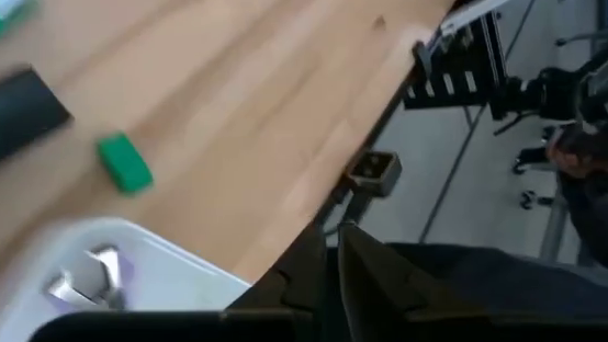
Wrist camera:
From where this photo was taken, how far away is the spot at pixel (x=338, y=138)?
(A) 4.1 in
(B) 15.3 in
(C) 7.9 in
B
What distance is the spot at pixel (x=581, y=23) from the camera at?
(A) 428.6 in
(B) 196.5 in
(C) 41.3 in
(D) 90.1 in
B
Need depth of the spot at pixel (x=509, y=239) from the camera.
(A) 149.4 in
(B) 258.4 in
A
which of the spot at pixel (x=33, y=178) and the spot at pixel (x=442, y=198) does the camera see from farther away
(A) the spot at pixel (x=442, y=198)
(B) the spot at pixel (x=33, y=178)
A
